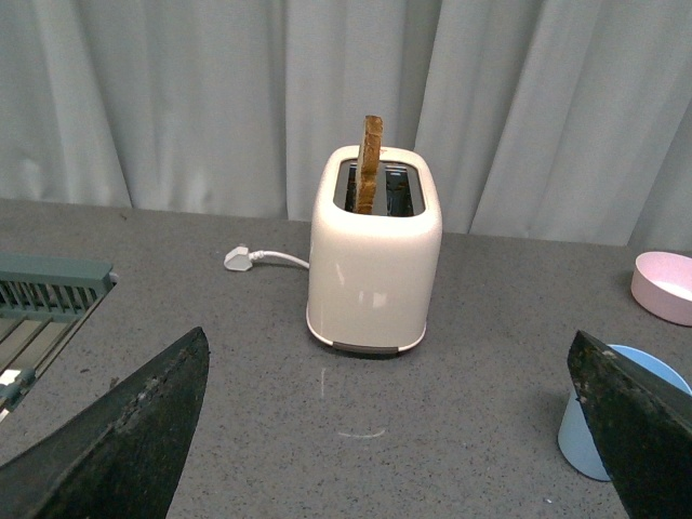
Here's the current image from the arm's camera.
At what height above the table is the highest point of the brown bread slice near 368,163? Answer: 23.9 centimetres
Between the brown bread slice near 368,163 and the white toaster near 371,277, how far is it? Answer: 10.6 centimetres
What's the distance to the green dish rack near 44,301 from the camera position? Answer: 59.3 centimetres
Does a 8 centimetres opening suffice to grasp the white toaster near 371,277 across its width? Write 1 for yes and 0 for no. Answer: 0
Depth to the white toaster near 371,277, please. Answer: 41.5 centimetres
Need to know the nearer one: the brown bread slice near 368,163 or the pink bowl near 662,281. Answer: the brown bread slice
